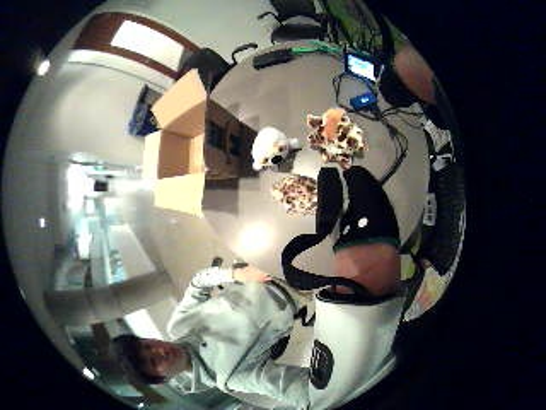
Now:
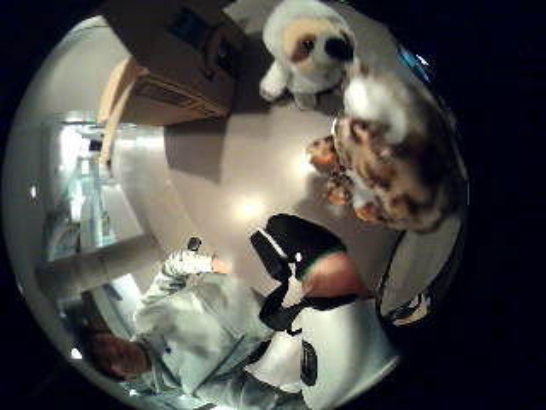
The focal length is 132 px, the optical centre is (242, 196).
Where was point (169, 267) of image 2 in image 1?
[197, 281]
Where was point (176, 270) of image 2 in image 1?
[203, 283]
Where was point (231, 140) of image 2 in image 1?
[241, 193]
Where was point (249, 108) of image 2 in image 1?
[248, 175]
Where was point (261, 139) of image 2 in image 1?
[256, 190]
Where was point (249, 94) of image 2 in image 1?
[247, 167]
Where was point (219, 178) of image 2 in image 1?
[237, 211]
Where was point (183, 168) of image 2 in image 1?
[213, 208]
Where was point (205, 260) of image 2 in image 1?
[227, 273]
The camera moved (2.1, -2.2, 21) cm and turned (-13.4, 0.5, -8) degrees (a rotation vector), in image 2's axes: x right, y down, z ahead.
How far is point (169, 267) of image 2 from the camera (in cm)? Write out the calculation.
In image 1: (197, 281)
Lens distortion: too large to triangulate
Depth: about 44.5 cm
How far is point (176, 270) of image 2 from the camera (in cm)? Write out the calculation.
In image 1: (203, 283)
Lens distortion: too large to triangulate
Depth: about 43.8 cm
